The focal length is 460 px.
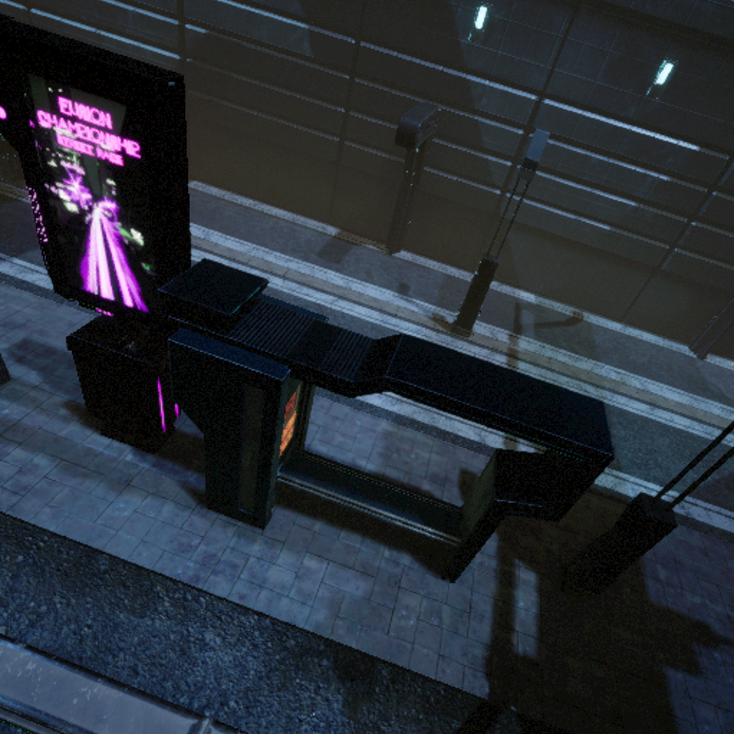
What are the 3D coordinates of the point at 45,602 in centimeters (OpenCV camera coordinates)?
(-499, 367, 693)

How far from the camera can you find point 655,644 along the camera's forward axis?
24.9 ft

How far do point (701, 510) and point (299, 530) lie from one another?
31.0 feet

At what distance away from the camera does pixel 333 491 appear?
7.50 meters

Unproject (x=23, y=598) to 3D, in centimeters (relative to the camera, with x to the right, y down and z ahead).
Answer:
(-532, 361, 694)

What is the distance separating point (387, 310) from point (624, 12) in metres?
10.3

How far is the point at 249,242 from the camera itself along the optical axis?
1615 cm

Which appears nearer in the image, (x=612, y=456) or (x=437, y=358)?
(x=612, y=456)

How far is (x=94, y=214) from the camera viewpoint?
619 centimetres

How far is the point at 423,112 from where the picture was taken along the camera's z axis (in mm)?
13747

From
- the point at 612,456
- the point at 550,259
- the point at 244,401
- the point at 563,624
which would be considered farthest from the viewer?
the point at 550,259

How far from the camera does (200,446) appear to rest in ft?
29.2

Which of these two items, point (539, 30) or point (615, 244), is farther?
point (615, 244)

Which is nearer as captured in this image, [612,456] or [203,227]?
[612,456]

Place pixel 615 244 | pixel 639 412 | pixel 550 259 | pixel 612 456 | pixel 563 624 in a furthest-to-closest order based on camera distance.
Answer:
1. pixel 550 259
2. pixel 615 244
3. pixel 639 412
4. pixel 563 624
5. pixel 612 456

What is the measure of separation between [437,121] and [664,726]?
16473 mm

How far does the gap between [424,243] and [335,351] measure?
13.0m

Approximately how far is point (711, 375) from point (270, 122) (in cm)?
1798

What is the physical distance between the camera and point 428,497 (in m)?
8.06

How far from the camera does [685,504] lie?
10527mm

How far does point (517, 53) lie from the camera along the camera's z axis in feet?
47.3

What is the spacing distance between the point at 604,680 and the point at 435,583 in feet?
9.78

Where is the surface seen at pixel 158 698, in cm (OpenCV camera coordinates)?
(-280, 448, 589)
